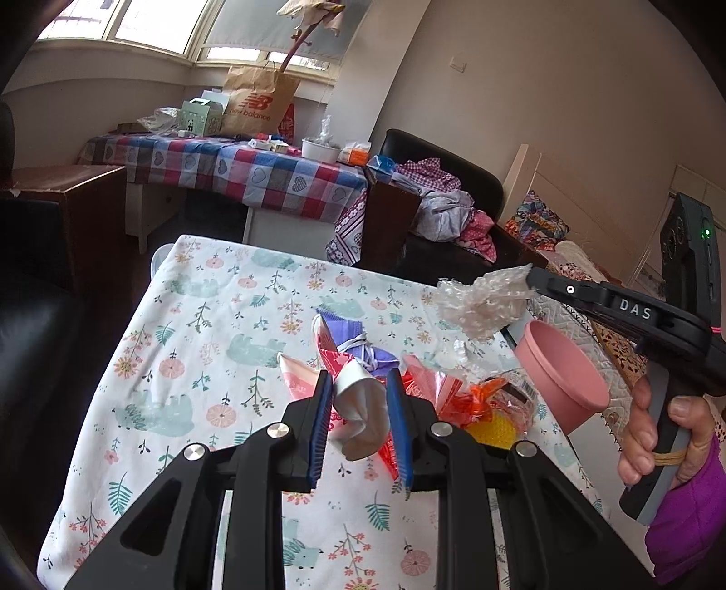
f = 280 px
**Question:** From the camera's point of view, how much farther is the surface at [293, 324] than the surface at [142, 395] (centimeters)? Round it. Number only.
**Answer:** 13

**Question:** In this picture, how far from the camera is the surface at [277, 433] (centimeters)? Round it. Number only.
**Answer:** 7

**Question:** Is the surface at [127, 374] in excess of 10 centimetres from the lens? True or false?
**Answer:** true

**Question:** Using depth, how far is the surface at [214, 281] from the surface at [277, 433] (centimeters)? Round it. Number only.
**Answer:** 28

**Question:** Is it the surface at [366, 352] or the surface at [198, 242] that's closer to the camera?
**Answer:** surface at [366, 352]

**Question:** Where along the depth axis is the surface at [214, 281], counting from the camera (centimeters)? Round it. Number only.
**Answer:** 30

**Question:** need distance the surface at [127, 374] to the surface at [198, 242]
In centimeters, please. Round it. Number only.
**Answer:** 23

